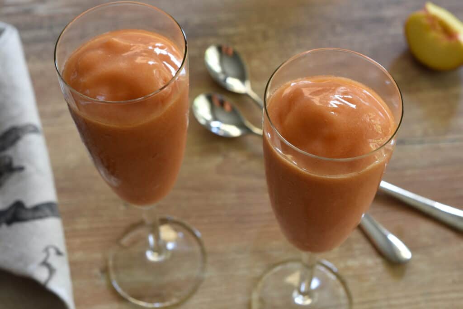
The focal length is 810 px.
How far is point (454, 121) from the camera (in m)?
0.520
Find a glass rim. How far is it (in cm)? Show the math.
Position in the image: (333, 158)
Endpoints: (264, 97), (403, 112)
Size in pixels = sqrt((403 - 264)^2 + (112 - 97)^2) = 140 px
Physical size: about 6.3 cm
Depth = focal length * physical size / size in pixels = 810 * 6.3 / 140 = 36.5 cm
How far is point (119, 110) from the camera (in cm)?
38.4
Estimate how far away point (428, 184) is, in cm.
49.4
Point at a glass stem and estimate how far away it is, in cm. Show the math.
Position in the image: (305, 280)
Endpoints: (302, 305), (309, 252)
Size in pixels = sqrt((309 - 302)^2 + (305 - 252)^2) = 53 px
Physical size: about 3.0 cm
Depth = focal length * physical size / size in pixels = 810 * 3.0 / 53 = 45.8 cm
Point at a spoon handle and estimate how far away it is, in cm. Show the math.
Position in the image: (385, 240)
Endpoints: (361, 218), (407, 262)
Size in pixels = sqrt((407 - 361)^2 + (262 - 218)^2) = 64 px
Physical size: about 3.6 cm
Depth = focal length * physical size / size in pixels = 810 * 3.6 / 64 = 45.6 cm
